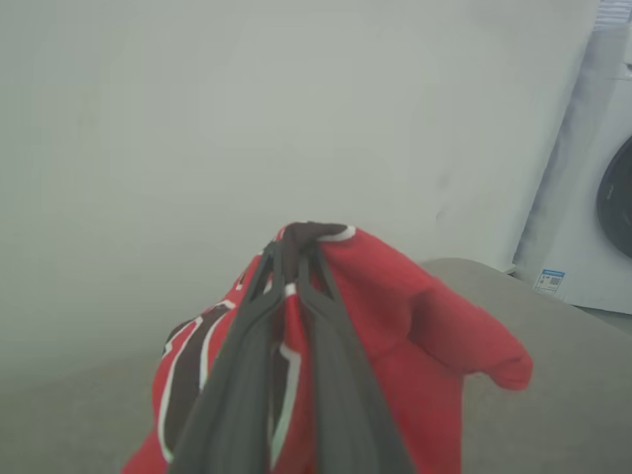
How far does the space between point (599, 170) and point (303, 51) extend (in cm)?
84.0

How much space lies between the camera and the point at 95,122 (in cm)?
38.2

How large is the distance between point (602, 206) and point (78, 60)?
116.8 cm

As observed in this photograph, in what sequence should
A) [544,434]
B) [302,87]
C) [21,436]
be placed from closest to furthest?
[21,436] → [544,434] → [302,87]

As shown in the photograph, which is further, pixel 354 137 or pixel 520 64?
pixel 520 64

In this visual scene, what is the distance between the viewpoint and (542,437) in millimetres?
297

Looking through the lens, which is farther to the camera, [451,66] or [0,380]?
[451,66]

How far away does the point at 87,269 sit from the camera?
17.48 inches

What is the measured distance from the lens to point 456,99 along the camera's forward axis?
26.87 inches

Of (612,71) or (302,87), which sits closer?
(302,87)

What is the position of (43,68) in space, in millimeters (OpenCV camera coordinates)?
(-305, -189, 337)

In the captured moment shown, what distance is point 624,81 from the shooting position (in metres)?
0.744

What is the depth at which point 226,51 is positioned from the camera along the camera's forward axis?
0.425m

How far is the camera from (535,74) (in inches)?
31.44

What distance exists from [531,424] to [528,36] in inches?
32.55

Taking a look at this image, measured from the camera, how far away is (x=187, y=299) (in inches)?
21.34

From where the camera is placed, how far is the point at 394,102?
60.3cm

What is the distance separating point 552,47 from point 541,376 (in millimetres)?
852

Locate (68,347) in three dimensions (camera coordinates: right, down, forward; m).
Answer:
(-0.374, 0.168, 0.473)

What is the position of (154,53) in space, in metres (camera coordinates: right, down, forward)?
(-0.201, -0.228, 0.385)

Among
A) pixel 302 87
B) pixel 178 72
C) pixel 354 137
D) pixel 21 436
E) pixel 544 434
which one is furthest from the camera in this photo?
pixel 354 137

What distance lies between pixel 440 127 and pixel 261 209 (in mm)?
430

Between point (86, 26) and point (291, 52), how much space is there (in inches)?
10.20
